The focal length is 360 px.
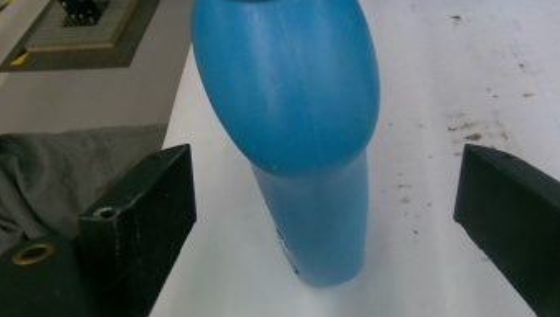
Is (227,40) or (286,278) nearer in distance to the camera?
(227,40)

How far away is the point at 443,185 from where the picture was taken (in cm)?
23.6

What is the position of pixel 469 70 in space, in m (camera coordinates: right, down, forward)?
(0.155, -0.072, 0.283)

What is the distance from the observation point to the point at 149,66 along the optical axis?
133.3cm

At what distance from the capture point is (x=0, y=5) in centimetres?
171.7

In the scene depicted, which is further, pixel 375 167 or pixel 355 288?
pixel 375 167

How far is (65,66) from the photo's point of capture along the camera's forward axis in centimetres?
140.6

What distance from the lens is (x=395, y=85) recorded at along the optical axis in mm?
288

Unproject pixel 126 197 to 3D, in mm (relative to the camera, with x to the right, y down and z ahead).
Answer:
(-30, 8, 71)

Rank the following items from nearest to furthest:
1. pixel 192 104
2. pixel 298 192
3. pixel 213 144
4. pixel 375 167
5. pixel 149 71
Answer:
pixel 298 192 → pixel 375 167 → pixel 213 144 → pixel 192 104 → pixel 149 71

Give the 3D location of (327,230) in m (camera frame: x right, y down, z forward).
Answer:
(0.019, 0.028, 0.140)

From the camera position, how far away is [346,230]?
0.146 meters

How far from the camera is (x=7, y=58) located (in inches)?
58.79

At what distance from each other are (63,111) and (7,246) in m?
1.067

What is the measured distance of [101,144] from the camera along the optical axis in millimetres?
435

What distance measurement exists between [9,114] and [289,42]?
1575mm

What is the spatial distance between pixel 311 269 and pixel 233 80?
12.0 cm

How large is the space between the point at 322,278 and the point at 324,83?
0.132m

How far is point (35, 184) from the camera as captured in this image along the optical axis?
1.305ft

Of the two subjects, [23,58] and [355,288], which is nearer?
[355,288]

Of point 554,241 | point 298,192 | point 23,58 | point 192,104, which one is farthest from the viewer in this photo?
point 23,58

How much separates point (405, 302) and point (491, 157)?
0.474 ft

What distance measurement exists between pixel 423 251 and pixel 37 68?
5.419 ft
